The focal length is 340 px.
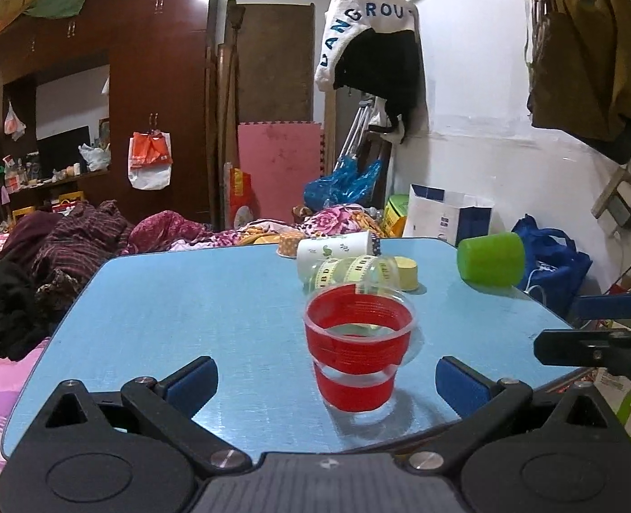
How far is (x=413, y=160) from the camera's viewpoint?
1.517m

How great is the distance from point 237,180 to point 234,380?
253.1 cm

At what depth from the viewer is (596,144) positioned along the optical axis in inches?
17.90

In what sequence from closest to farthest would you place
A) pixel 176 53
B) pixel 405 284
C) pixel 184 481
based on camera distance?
pixel 184 481 → pixel 405 284 → pixel 176 53

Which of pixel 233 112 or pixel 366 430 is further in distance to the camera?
pixel 233 112

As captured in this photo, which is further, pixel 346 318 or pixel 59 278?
pixel 59 278

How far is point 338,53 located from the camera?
47.17 inches

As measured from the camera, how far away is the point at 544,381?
23.6 centimetres

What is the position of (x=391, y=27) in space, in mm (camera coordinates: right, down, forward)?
(338, -1073, 1272)

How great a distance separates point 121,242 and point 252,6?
257.9 centimetres

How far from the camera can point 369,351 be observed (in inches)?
7.31

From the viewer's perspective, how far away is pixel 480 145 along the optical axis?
1.016 metres

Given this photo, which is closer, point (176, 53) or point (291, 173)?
point (176, 53)

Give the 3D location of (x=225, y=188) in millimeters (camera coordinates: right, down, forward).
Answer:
(-742, -564, 2662)

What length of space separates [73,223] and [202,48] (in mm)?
1739

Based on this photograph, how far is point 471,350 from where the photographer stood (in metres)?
0.287

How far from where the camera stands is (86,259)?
3.129 ft

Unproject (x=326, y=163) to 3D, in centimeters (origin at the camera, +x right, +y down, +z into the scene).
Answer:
(9.3, -85.4, 301.7)

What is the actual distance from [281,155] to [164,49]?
140.1 centimetres

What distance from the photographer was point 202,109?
2246mm

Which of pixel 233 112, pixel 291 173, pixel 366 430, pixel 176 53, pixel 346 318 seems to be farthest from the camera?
pixel 291 173

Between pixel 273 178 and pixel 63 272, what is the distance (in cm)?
226.5

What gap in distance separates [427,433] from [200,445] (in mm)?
190
